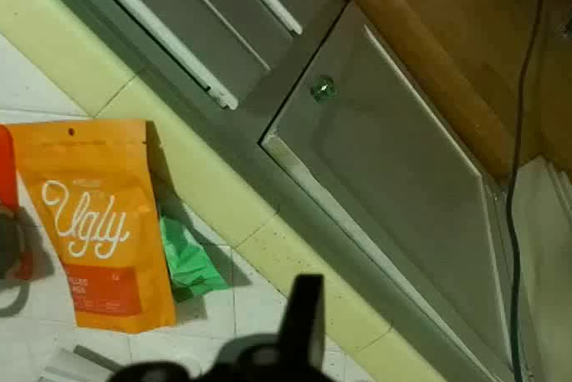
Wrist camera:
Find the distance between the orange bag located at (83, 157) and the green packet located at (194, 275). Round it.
Just about 13cm.
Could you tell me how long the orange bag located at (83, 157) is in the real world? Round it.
I'd say 18cm.
